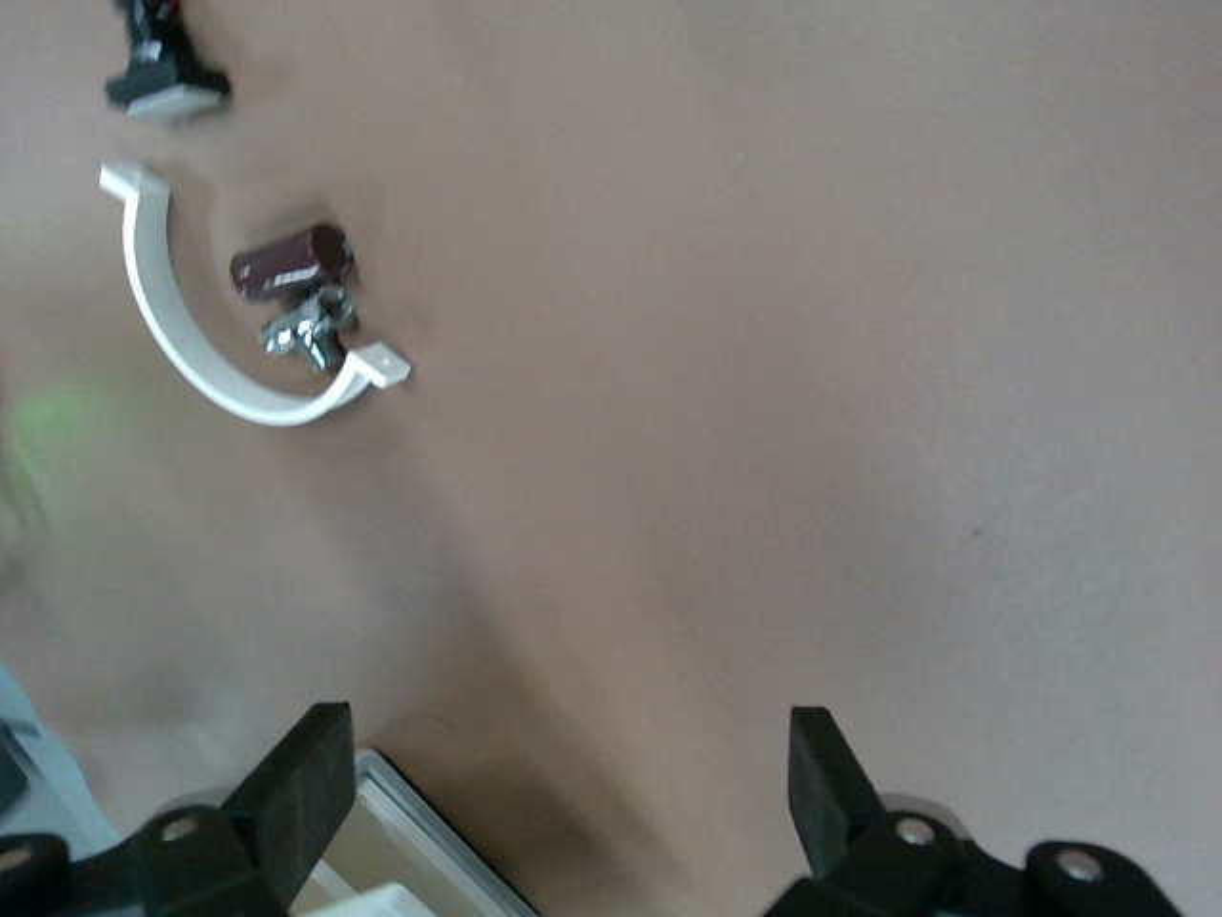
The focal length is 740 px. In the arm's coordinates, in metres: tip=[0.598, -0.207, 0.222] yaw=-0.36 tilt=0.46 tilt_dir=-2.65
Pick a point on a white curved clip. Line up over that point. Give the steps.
White curved clip: pixel (193, 344)
Where the gripper would land: (740, 406)
Error right in the picture: about -0.333 m
Error up in the picture: about 0.009 m
Picture right, in the arm's axes = (cos(yaw), sin(yaw)) = (cos(-0.36), sin(-0.36)) = (0.936, -0.352)
Picture up, in the arm's axes = (-sin(yaw), cos(yaw)) = (0.352, 0.936)
Move = error right * picture right + error up * picture up = -0.333 * (0.936, -0.352) + 0.009 * (0.352, 0.936) = (-0.309, 0.126) m
Goal = tip + move = (0.598, -0.207) + (-0.309, 0.126) = (0.289, -0.081) m
Distance to move = sqrt((-0.309)^2 + 0.126^2) = 0.334 m
Lined up to begin with (within 0.02 m)? 0.334 >= 0.02, so no
